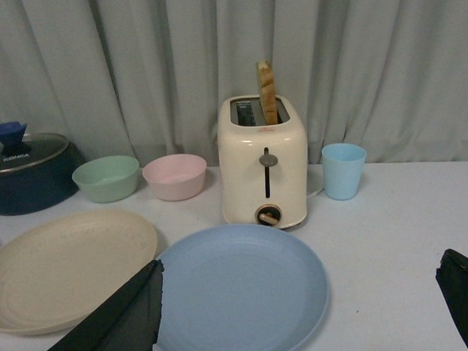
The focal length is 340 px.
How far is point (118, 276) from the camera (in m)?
0.451
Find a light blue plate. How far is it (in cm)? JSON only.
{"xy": [246, 285], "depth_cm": 42.8}
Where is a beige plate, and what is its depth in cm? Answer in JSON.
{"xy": [50, 277], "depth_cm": 45.1}
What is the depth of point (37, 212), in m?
0.595
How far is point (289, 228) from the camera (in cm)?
54.1
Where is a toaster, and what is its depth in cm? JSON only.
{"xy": [263, 158], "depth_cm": 44.5}
